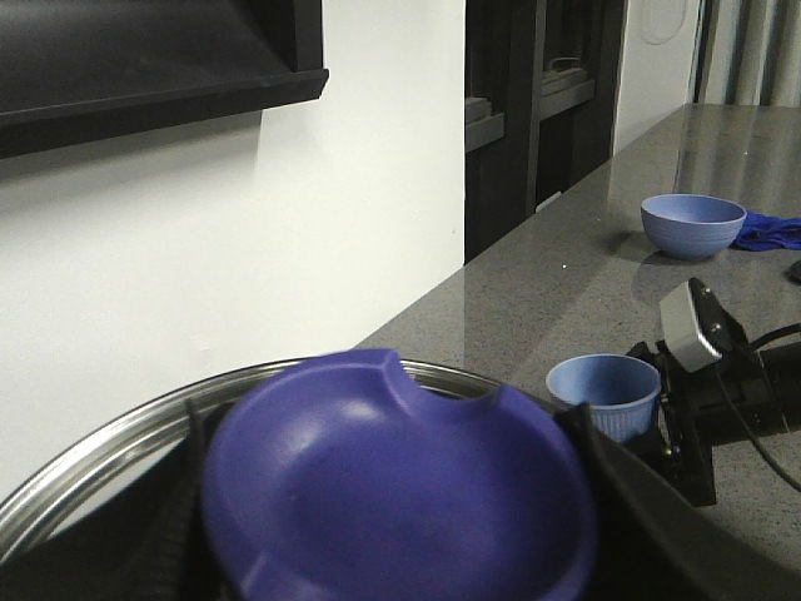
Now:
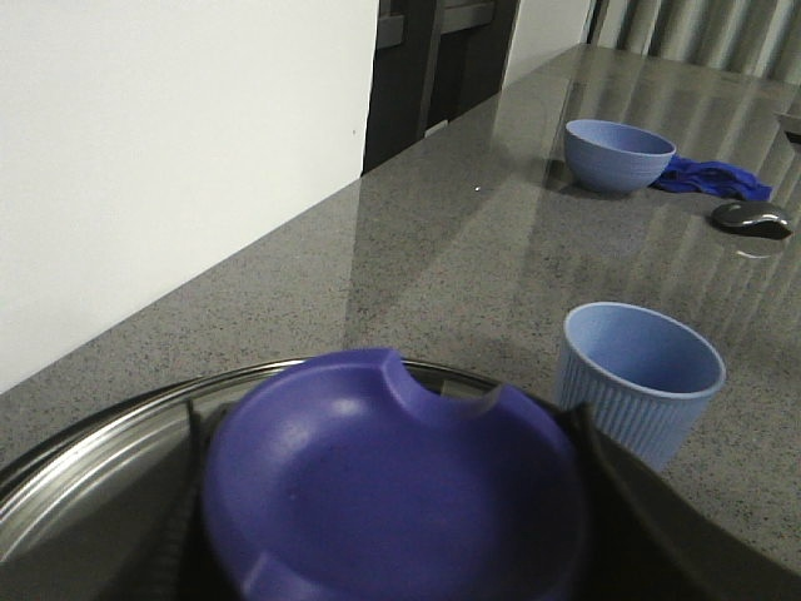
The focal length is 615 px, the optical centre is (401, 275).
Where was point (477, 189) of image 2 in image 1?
[564, 267]
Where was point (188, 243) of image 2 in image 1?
[333, 333]
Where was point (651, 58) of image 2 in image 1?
[763, 108]
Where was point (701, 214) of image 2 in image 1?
[781, 270]
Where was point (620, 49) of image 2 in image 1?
[728, 103]
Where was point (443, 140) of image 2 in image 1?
[536, 224]
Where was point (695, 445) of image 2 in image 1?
[730, 471]
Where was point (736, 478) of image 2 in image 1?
[762, 496]
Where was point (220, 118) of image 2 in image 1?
[350, 244]
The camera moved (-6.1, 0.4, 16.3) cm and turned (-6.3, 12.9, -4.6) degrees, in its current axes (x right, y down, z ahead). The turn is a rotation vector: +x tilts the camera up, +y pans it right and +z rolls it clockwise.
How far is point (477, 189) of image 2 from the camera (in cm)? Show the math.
Same point in image 1: (564, 267)
Lens distortion: small
Corrected for the turn = (564, 267) rotated by (6.3, -12.9, 4.6) degrees = (425, 207)
Parallax in x = 425 - 477 = -52 px
Pixels from centre = 425 - 401 = 24 px
Depth = (focal length × move right - pixels from centre × move ahead) / parallax = (615 × (-6.1) - 24 × 16.3) / (-52) = (-3751.5 - 391.2) / (-52) = -4142.7 / (-52) = 79.7 cm
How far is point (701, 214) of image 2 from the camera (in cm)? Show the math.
Same point in image 1: (781, 270)
Lens distortion: small
Corrected for the turn = (781, 270) rotated by (6.3, -12.9, 4.6) degrees = (613, 228)
Parallax in x = 613 - 701 = -88 px
Pixels from centre = 613 - 401 = 212 px
Depth = (focal length × move right - pixels from centre × move ahead) / parallax = (615 × (-6.1) - 212 × 16.3) / (-88) = (-3751.5 - 3455.6) / (-88) = -7207.1 / (-88) = 81.9 cm
